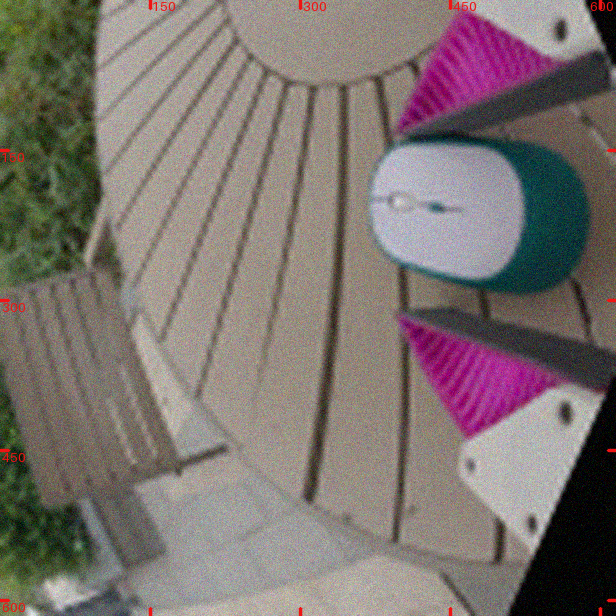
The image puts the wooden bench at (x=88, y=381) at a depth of 77.6 cm.
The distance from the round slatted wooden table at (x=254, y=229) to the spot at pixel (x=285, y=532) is 156.1 cm.
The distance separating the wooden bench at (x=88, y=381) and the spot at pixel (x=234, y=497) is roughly 117.5 cm.
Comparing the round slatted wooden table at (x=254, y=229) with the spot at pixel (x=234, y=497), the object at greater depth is the spot at pixel (x=234, y=497).
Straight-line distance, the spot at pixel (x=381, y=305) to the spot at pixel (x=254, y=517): 169.1 cm.
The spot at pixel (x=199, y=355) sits 36.0 cm from the camera.
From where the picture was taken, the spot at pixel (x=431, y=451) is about 21.9 cm away.
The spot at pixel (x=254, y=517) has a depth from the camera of 166.1 cm.
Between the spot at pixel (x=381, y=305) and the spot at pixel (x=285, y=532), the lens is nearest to the spot at pixel (x=381, y=305).
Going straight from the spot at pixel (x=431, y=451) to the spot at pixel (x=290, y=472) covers 11.7 cm.
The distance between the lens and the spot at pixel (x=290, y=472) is 29.9 cm.
